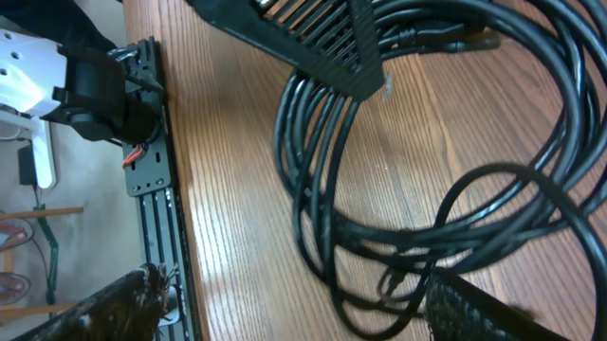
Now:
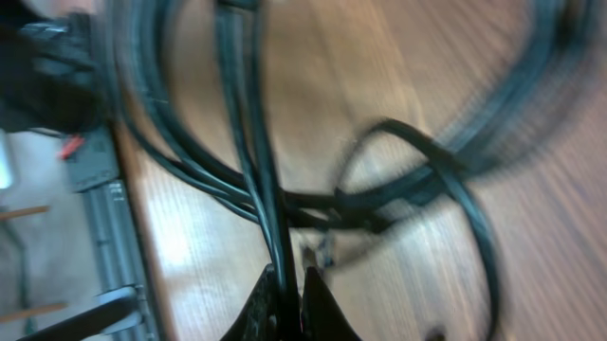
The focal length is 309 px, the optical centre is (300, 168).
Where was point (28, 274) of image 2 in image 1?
[56, 270]
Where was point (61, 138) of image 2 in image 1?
[123, 147]
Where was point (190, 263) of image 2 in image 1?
[226, 270]
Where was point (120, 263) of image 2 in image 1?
[165, 264]
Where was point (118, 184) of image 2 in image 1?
[167, 191]
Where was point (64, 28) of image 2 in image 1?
[133, 53]
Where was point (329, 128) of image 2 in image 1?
[364, 155]
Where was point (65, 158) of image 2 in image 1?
[125, 165]
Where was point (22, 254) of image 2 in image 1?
[53, 251]
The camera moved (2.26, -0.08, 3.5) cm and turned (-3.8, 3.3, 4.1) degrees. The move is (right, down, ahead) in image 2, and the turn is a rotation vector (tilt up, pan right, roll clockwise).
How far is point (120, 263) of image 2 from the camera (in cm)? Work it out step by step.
Same point in image 1: (165, 264)
Lens distortion: small
Without the rotation = (165, 264) rotated by (3.8, -3.3, -4.1) degrees = (153, 254)
Shift in x = 153 - 120 = 33 px
Pixels from centre = 153 - 300 = -147 px
Depth = (focal length * move right - pixels from centre * move ahead) / shift = (309 * 2.26 - (-147) * 3.5) / 33 = (698.34 - (-514.5)) / 33 = 1212.84 / 33 = 36.8 cm
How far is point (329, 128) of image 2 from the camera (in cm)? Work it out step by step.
Same point in image 1: (364, 155)
Lens distortion: small
Without the rotation = (364, 155) rotated by (3.8, -3.3, -4.1) degrees = (344, 131)
Shift in x = 344 - 329 = 15 px
Pixels from centre = 344 - 300 = 44 px
Depth = (focal length * move right - pixels from centre * move ahead) / shift = (309 * 2.26 - 44 * 3.5) / 15 = (698.34 - 154) / 15 = 544.34 / 15 = 36.3 cm
